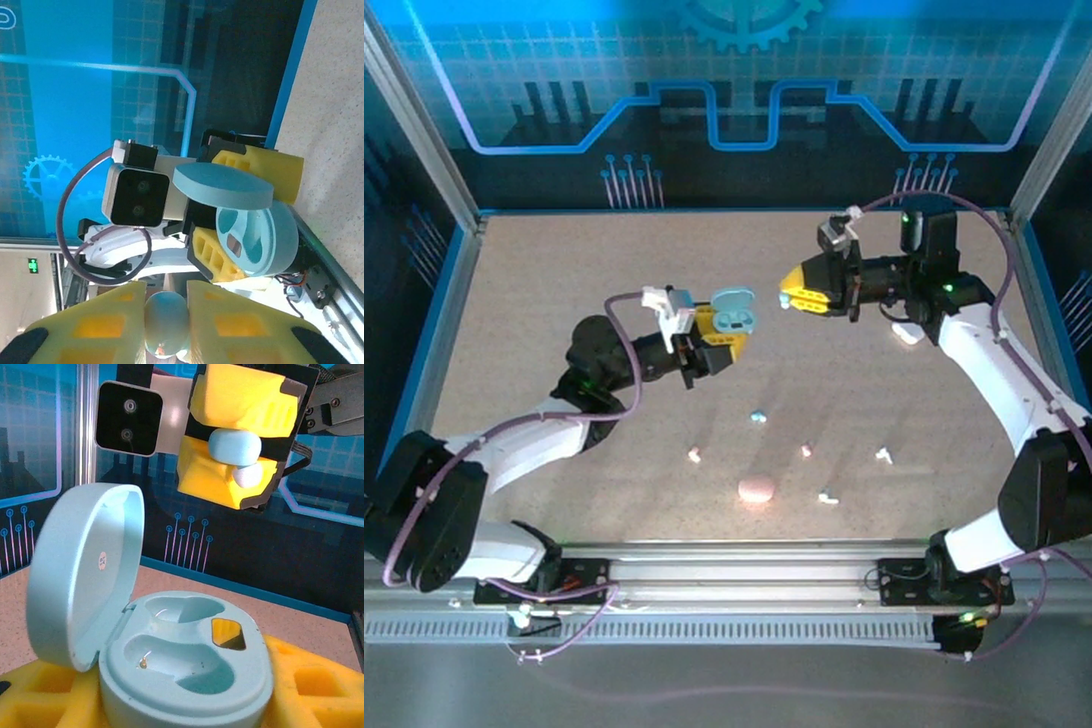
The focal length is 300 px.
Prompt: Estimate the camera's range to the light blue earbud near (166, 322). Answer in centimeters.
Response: about 8.3 cm

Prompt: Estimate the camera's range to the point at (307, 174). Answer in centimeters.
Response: about 60.1 cm

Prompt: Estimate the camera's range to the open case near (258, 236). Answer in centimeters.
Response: about 14.8 cm

